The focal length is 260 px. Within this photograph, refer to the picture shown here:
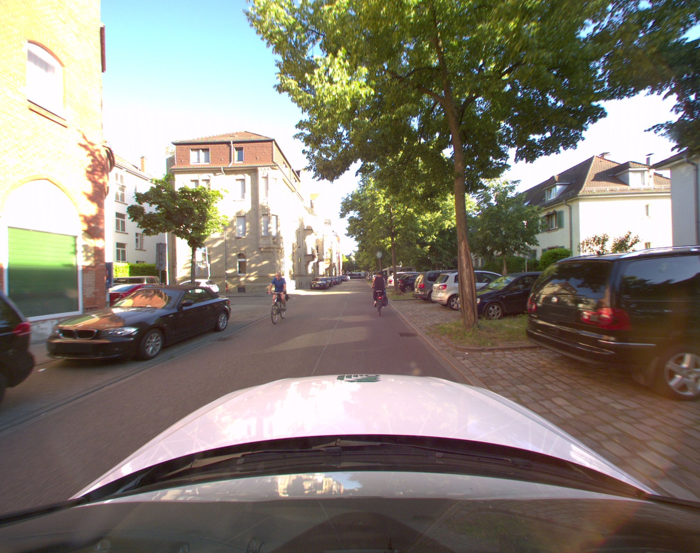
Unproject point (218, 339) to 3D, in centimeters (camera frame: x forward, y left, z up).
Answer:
(700, 365, -171)

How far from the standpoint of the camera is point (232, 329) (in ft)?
26.5

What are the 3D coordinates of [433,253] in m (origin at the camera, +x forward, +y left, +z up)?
(26.44, -7.95, 2.15)

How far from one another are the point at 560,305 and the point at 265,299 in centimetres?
1846

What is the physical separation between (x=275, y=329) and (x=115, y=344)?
3719 mm

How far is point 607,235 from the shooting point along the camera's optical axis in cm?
1881

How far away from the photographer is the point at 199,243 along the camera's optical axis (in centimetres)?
1402

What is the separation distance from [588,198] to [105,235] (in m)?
27.2

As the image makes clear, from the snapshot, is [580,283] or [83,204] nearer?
[580,283]

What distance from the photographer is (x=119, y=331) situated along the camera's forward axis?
490 centimetres

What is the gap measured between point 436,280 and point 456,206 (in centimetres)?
572

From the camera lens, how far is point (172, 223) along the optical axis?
13.1 metres

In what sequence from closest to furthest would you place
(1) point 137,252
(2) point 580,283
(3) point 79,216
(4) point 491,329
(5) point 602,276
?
(5) point 602,276
(2) point 580,283
(4) point 491,329
(3) point 79,216
(1) point 137,252

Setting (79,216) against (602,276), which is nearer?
(602,276)

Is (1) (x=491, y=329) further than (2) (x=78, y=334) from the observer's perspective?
Yes

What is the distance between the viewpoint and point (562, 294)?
146 inches

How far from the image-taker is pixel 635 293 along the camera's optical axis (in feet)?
10.2

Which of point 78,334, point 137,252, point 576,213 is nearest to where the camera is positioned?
point 78,334

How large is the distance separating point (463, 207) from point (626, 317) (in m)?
3.85

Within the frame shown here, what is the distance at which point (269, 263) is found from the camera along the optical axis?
24950mm

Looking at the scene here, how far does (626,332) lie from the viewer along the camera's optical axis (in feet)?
10.2

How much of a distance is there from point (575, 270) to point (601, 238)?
1739 cm

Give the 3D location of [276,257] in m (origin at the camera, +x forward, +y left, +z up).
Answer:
(25.27, 7.51, 1.64)
